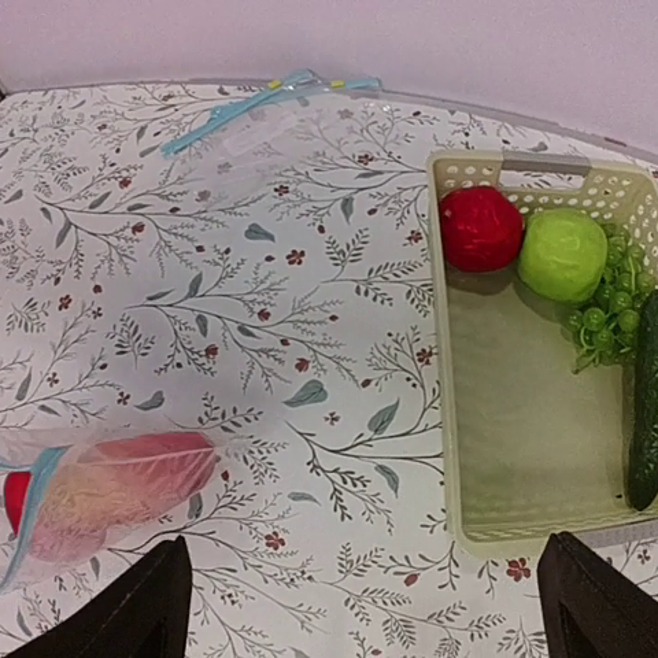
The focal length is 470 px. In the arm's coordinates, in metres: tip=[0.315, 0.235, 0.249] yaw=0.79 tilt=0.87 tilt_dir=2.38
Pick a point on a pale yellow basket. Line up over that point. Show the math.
Pale yellow basket: at (522, 451)
Spot straight below the gripper: (372, 540)
Error right in the image ≈ 0.116 m
Error up in the image ≈ 0.059 m
Image right, in the arm's axes = (cos(yaw), sin(yaw)) = (cos(0.79), sin(0.79)) = (0.704, 0.710)
Image up, in the arm's axes = (-sin(yaw), cos(yaw)) = (-0.710, 0.704)
Move = error right × image right + error up × image up = 0.116 × (0.704, 0.710) + 0.059 × (-0.710, 0.704) = (0.040, 0.124) m
Goal = tip + move = (0.315, 0.235) + (0.040, 0.124) = (0.355, 0.359) m
Distance to move = √(0.040² + 0.124²) = 0.130 m
Lined up already (within 0.02 m)? 0.130 ≥ 0.02, so no
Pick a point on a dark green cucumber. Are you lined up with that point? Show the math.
Dark green cucumber: at (655, 398)
Spot straight below the gripper: (372, 540)
Error right in the image ≈ 0.209 m
Error up in the image ≈ 0.079 m
Image right, in the arm's axes = (cos(yaw), sin(yaw)) = (cos(0.79), sin(0.79)) = (0.704, 0.710)
Image up, in the arm's axes = (-sin(yaw), cos(yaw)) = (-0.710, 0.704)
Move = error right × image right + error up × image up = 0.209 × (0.704, 0.710) + 0.079 × (-0.710, 0.704) = (0.091, 0.204) m
Goal = tip + move = (0.315, 0.235) + (0.091, 0.204) = (0.406, 0.439) m
Distance to move = √(0.091² + 0.204²) = 0.223 m
Lined up (within 0.02 m)? 0.223 ≥ 0.02, so no
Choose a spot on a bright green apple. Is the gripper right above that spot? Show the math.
Bright green apple: at (562, 254)
Spot straight below the gripper: (372, 540)
Error right in the image ≈ 0.150 m
Error up in the image ≈ 0.191 m
Image right, in the arm's axes = (cos(yaw), sin(yaw)) = (cos(0.79), sin(0.79)) = (0.704, 0.710)
Image up, in the arm's axes = (-sin(yaw), cos(yaw)) = (-0.710, 0.704)
Move = error right × image right + error up × image up = 0.150 × (0.704, 0.710) + 0.191 × (-0.710, 0.704) = (-0.030, 0.241) m
Goal = tip + move = (0.315, 0.235) + (-0.030, 0.241) = (0.285, 0.476) m
Distance to move = √((-0.030)² + 0.241²) = 0.243 m
Lined up (within 0.02 m)? 0.243 ≥ 0.02, so no
